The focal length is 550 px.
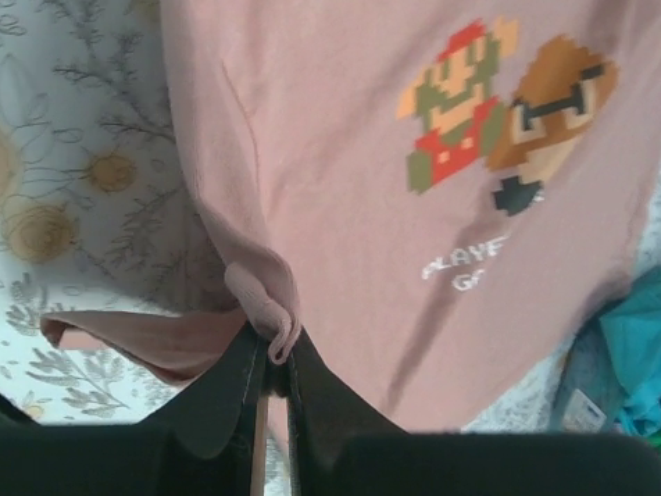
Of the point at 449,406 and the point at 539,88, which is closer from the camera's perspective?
the point at 539,88

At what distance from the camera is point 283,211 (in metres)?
0.292

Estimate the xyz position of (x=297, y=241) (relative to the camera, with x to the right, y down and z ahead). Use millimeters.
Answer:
(-19, -4, 311)

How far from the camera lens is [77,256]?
9.10 inches

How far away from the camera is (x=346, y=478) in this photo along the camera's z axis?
0.042 meters

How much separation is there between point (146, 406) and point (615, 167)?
452mm

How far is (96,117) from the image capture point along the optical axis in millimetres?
207

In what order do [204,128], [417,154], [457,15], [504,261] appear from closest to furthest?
[204,128]
[457,15]
[417,154]
[504,261]

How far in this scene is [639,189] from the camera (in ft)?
1.882

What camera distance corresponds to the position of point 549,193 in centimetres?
46.0

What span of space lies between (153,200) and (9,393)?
118 mm

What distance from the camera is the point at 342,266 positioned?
348 millimetres

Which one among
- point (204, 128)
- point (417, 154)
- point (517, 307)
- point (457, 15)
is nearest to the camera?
point (204, 128)

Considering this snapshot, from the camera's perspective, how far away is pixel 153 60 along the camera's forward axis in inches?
8.28

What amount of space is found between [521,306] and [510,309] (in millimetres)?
21

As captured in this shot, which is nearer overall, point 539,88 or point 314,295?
point 314,295

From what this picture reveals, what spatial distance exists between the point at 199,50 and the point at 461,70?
0.191 meters

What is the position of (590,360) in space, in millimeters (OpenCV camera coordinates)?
(317, 138, 692)

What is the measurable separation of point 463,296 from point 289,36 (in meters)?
0.285

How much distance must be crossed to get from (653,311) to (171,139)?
59.9 centimetres

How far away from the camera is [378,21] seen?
269mm

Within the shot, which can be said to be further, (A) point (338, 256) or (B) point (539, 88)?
(B) point (539, 88)

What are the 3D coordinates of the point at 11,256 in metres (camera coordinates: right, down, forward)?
(-0.132, 0.003, 0.213)
